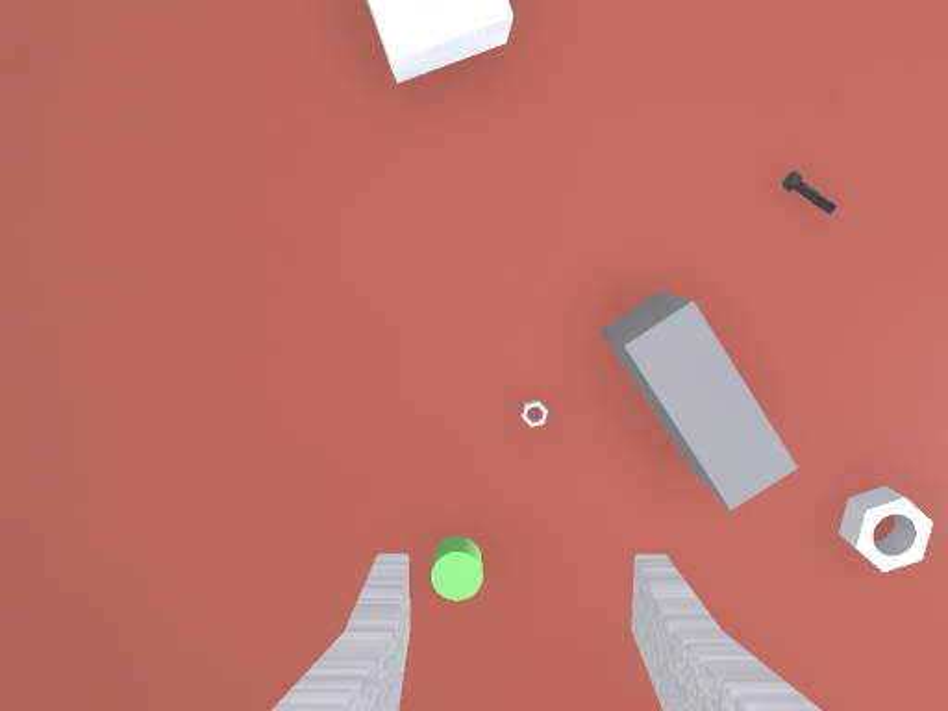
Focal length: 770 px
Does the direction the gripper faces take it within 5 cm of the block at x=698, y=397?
No
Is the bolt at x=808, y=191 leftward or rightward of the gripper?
Right
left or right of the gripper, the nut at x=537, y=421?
Right
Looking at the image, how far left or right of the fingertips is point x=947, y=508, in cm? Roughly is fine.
Right: 27 cm
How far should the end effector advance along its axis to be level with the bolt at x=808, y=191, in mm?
Roughly 286 mm
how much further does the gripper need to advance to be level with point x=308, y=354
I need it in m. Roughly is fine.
Roughly 0.29 m
